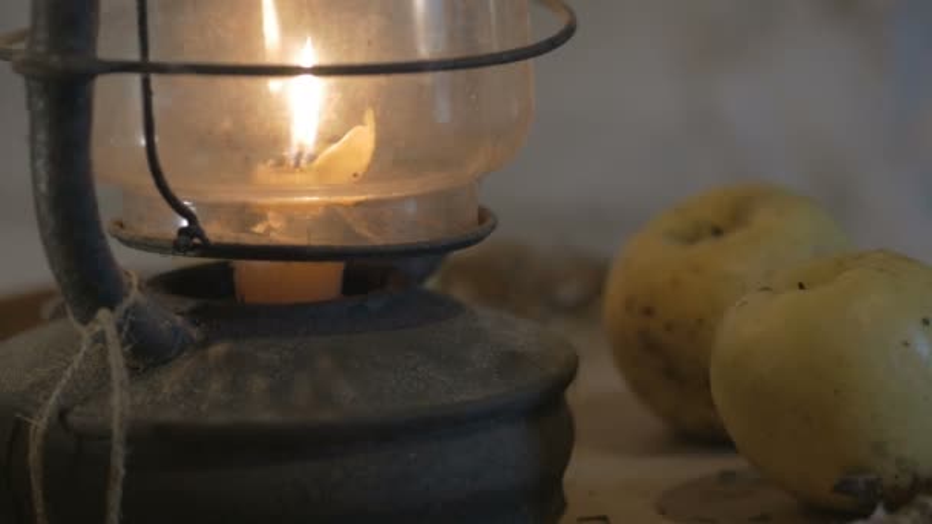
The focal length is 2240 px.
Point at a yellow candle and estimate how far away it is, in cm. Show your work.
Location: (287, 281)
Edges: (235, 282), (342, 281)
Span in the image = √((342 - 235)² + (282 - 281)²) = 107 px
True span ≈ 2.4 cm
Distance from the camera = focal length · true span / span in the image = 2240 · 2.4 / 107 = 50.2 cm
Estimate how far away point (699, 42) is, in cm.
78.1
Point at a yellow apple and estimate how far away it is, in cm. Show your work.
Location: (702, 288)
Edges: (632, 389), (776, 187)
Span in the image = √((776 - 632)² + (389 - 187)²) = 248 px
True span ≈ 6.5 cm
Distance from the camera = focal length · true span / span in the image = 2240 · 6.5 / 248 = 58.7 cm
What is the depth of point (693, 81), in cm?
78.4
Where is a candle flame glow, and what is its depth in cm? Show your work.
Location: (305, 104)
Edges: (302, 153), (308, 37)
Span in the image = √((308 - 302)² + (153 - 37)²) = 116 px
True span ≈ 2.5 cm
Distance from the camera = focal length · true span / span in the image = 2240 · 2.5 / 116 = 48.3 cm
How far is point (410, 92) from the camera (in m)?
0.496
